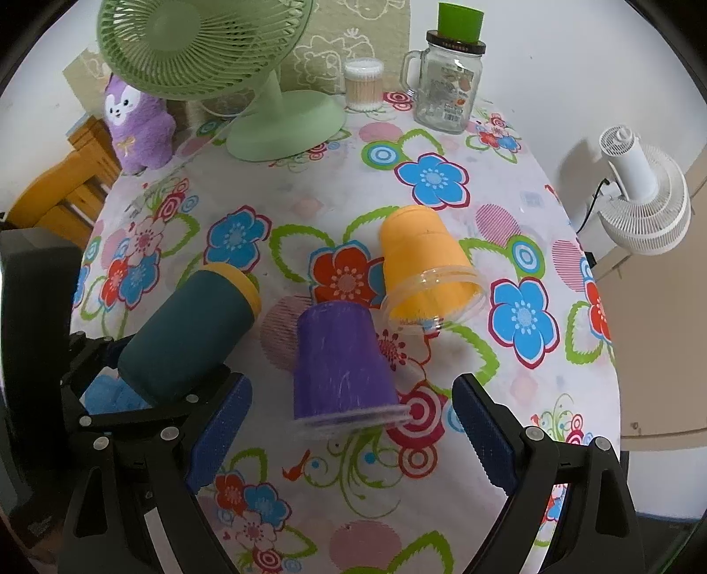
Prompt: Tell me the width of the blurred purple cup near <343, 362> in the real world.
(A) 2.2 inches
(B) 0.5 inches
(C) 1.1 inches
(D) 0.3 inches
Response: (A) 2.2 inches

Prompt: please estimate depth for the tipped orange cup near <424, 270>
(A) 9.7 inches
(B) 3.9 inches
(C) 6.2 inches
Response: (C) 6.2 inches

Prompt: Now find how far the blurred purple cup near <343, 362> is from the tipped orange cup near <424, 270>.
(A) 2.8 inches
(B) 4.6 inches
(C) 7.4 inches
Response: (A) 2.8 inches

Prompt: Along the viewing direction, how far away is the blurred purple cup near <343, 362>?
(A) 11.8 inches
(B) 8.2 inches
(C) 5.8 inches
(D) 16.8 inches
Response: (C) 5.8 inches

